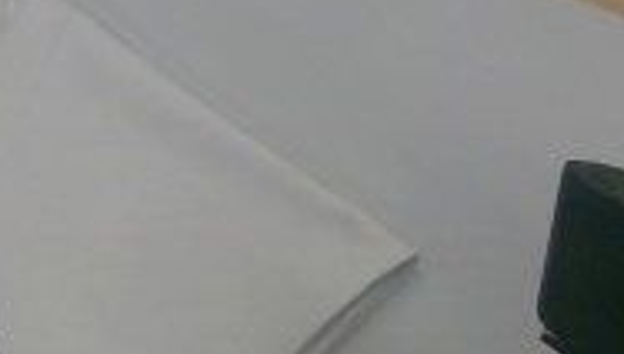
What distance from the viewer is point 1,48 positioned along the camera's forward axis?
27.0cm

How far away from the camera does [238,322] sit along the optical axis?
19.9cm

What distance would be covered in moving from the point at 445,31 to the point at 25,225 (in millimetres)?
166

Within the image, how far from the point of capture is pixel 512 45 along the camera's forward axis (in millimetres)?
274

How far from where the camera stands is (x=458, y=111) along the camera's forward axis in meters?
0.253

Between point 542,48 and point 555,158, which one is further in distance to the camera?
point 542,48

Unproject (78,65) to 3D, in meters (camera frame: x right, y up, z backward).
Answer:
(-0.088, 0.042, -0.265)

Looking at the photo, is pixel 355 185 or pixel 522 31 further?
pixel 522 31

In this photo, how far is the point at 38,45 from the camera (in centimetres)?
27.1

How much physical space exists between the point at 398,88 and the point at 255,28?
6.1cm

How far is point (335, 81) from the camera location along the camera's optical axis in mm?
262

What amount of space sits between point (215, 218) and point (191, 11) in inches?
4.02

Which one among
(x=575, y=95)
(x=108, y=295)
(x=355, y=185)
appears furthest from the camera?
(x=575, y=95)

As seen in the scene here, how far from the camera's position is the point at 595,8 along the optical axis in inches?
11.36

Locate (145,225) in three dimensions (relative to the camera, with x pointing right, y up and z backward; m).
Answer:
(-0.052, -0.015, -0.219)

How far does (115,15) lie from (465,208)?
0.509 feet

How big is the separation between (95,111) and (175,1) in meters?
0.065

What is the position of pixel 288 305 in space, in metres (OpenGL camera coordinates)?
(-0.007, -0.036, -0.203)

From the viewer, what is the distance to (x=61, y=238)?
0.215 meters

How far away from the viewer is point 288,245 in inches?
8.50

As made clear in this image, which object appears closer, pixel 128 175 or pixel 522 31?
pixel 128 175

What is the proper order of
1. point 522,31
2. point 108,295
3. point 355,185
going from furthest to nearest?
point 522,31, point 355,185, point 108,295

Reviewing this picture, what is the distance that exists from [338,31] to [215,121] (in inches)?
2.53
